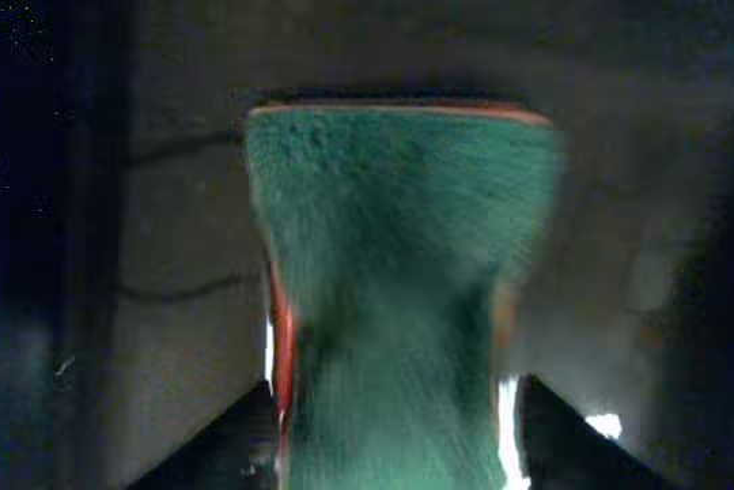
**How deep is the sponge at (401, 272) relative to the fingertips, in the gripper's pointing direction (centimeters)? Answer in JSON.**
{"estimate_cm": 1.8}

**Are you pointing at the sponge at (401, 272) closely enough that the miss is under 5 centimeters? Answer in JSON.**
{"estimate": true}

